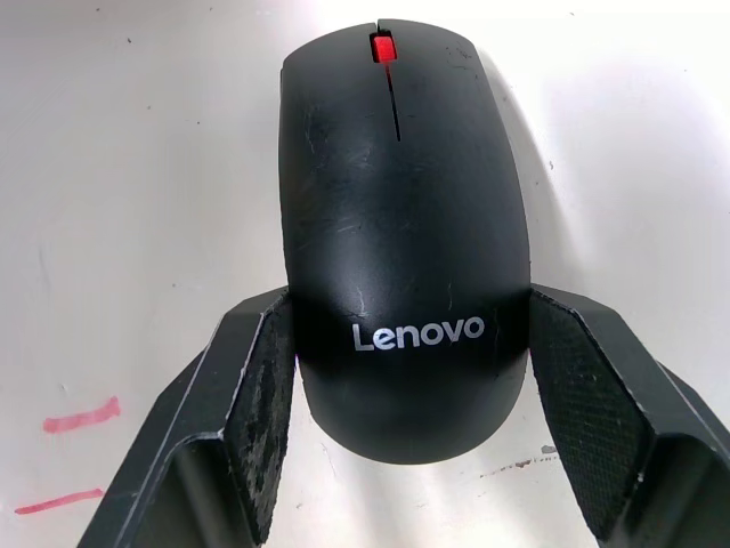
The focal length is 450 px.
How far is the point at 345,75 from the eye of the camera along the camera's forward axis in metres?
0.10

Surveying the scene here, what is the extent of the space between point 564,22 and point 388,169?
0.10 meters

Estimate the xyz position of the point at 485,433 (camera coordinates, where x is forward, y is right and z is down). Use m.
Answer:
(0.092, 0.025, 0.035)

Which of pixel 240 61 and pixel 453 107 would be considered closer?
pixel 453 107

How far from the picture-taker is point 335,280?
3.41 inches

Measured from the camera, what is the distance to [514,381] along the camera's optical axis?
0.09 metres

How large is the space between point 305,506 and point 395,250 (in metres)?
0.08

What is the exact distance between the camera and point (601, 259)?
0.434ft

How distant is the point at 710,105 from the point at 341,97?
12.3 centimetres

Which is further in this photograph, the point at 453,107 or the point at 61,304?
the point at 61,304

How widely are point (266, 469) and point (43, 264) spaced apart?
0.337ft

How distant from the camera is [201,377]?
6.2 cm

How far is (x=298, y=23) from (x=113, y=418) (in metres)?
0.13

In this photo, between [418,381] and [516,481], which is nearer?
[418,381]

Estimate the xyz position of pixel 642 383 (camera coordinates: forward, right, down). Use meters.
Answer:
(0.060, 0.037, 0.016)

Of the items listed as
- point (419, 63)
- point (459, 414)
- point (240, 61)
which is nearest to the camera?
point (459, 414)

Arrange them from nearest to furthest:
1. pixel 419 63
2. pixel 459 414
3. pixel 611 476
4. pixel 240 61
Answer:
pixel 611 476, pixel 459 414, pixel 419 63, pixel 240 61

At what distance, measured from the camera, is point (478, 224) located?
0.09m

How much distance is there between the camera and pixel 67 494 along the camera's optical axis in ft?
0.40

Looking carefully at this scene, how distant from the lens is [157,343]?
0.413ft

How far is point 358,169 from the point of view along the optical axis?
0.09m

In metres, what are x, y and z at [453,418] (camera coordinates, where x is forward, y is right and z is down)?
(0.085, 0.017, 0.030)

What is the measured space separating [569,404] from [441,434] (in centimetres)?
2.5
